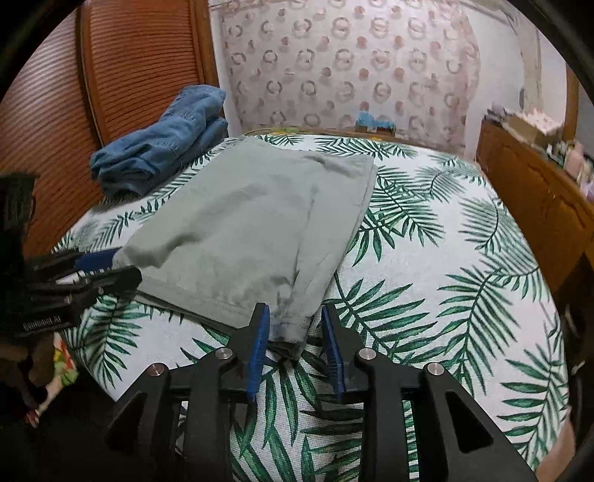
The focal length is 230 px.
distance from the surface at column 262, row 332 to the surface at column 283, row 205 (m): 0.148
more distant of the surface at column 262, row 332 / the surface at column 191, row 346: surface at column 191, row 346
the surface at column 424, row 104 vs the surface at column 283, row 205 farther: surface at column 424, row 104
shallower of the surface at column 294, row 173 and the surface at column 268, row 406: surface at column 268, row 406
